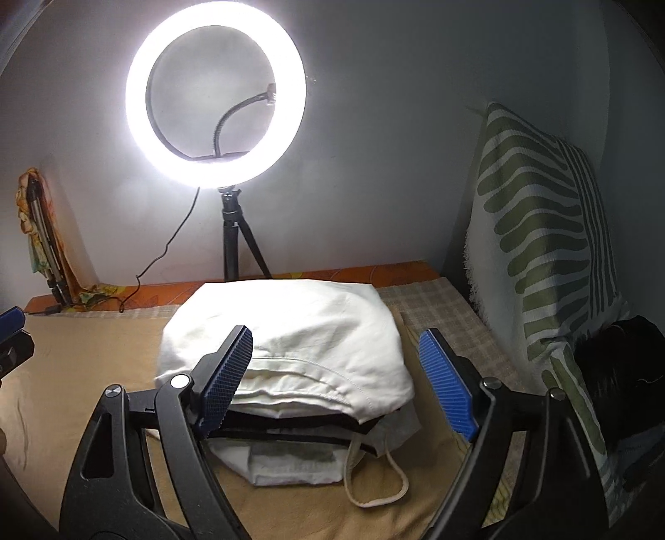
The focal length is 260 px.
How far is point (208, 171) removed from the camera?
30.9 cm

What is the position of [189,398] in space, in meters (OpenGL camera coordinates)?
(-0.045, -0.042, -0.062)

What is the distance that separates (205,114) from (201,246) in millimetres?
258

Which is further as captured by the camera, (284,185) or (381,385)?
(284,185)

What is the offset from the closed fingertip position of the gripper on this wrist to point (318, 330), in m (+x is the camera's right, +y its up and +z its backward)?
(-0.018, -0.041, -0.153)

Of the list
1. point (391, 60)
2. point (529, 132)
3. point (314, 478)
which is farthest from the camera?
point (529, 132)

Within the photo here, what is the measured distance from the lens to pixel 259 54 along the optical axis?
0.25 metres

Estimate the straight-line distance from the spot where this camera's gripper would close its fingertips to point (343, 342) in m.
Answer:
0.15

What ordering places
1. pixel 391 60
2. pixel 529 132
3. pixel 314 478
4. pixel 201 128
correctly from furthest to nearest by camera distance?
1. pixel 529 132
2. pixel 391 60
3. pixel 201 128
4. pixel 314 478

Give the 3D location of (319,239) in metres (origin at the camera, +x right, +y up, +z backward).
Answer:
(-0.028, 0.046, -0.512)

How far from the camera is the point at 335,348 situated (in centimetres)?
27.0

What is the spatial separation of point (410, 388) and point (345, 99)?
41.8cm

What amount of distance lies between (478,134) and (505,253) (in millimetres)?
267

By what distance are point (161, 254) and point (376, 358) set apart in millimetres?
450

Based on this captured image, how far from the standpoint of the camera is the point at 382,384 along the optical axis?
22.3 centimetres

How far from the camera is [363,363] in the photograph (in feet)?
0.81

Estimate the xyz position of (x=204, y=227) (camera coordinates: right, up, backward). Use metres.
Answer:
(-0.240, 0.065, -0.429)

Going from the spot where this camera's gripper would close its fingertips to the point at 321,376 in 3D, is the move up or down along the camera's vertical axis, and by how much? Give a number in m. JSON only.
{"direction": "down", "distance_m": 0.081}

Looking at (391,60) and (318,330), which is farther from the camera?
(391,60)

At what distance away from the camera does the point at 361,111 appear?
378mm

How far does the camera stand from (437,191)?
1.690ft

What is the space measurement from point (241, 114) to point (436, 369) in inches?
13.92

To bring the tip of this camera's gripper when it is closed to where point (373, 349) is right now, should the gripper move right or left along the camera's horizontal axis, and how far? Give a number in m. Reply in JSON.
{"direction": "right", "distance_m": 0.041}

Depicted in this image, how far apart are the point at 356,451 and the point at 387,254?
0.44 metres

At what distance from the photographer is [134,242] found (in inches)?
15.67

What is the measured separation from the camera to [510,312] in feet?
1.36
